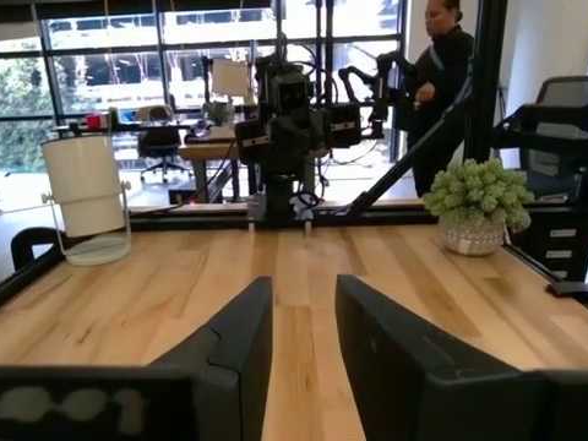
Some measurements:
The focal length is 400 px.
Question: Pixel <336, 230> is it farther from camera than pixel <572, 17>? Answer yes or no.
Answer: No.

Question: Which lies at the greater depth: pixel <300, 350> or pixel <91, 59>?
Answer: Pixel <91, 59>.

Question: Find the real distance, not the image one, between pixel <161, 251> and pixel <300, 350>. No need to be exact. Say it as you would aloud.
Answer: Fourteen inches.

